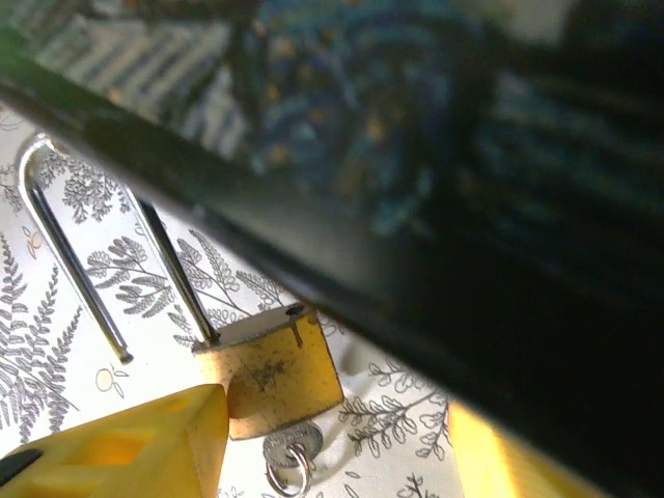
Your fingertips get to the padlock at column 275, row 368 if you move the hand 15 mm left, 8 mm up and 2 mm forward.
The horizontal offset in the image from the tool tip to the key at column 284, row 451 is 15 mm left.
The forward distance from the fingertips along the gripper's pointing direction to the key at column 284, row 451 is 7 mm.
Pointing the TCP at the key at column 284, row 451 means moving it in the image down.
